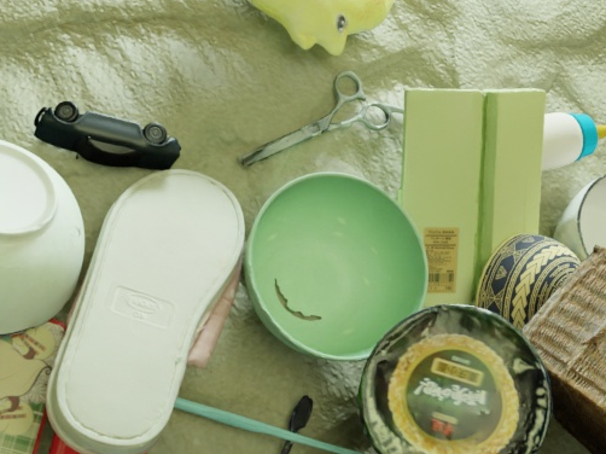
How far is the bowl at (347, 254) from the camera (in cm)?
88.3
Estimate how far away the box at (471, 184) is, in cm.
93.6
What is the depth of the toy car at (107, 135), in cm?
85.7
